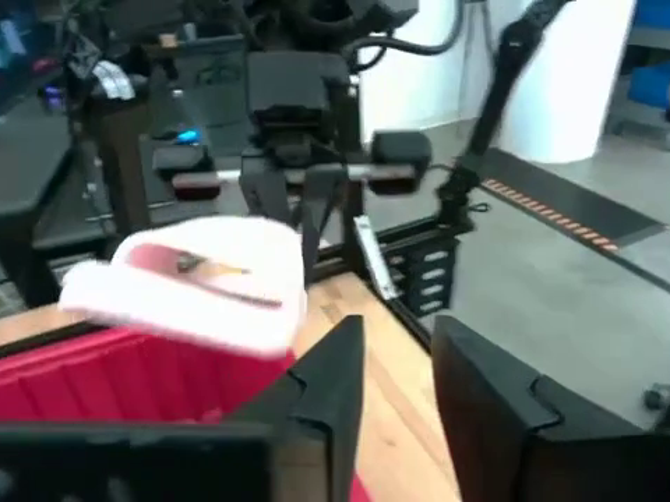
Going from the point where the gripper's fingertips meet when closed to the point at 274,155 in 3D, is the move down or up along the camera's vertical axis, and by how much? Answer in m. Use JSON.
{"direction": "up", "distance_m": 0.084}

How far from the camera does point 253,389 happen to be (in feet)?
1.629

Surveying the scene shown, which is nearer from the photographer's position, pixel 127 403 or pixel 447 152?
pixel 127 403

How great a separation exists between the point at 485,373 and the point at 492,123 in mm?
679

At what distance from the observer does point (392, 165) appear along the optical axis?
316 millimetres

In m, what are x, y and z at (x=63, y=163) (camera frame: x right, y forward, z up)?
(-0.605, 1.036, 0.195)

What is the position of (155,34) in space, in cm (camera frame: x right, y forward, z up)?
(-17.4, 44.9, 21.2)

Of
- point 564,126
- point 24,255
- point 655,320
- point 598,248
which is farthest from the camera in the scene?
point 564,126

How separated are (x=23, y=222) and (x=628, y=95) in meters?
3.798

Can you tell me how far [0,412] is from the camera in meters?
0.408

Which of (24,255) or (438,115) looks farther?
(438,115)

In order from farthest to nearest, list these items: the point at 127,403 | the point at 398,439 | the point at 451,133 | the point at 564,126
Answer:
1. the point at 451,133
2. the point at 564,126
3. the point at 398,439
4. the point at 127,403

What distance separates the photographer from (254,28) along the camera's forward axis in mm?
343

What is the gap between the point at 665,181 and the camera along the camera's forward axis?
2.737m

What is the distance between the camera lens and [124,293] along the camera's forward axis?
19.2 cm

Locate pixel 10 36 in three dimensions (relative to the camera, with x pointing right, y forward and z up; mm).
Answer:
(-652, 940, 432)

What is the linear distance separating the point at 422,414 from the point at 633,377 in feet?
4.386

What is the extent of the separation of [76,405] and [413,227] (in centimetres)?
65.8

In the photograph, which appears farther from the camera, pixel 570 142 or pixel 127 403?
pixel 570 142

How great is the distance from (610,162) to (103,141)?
3359 millimetres

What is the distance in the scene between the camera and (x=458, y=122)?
392.2cm

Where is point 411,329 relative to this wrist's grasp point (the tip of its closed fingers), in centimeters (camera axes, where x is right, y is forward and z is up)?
(10.7, 60.8, -10.6)

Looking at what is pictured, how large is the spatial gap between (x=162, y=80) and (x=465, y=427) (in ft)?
1.895

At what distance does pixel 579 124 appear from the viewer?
9.836ft

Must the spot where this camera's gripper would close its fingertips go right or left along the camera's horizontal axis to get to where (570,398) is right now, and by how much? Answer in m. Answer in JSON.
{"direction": "right", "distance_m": 0.018}

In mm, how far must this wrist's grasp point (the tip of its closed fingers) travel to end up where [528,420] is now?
53

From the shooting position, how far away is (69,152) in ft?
3.536
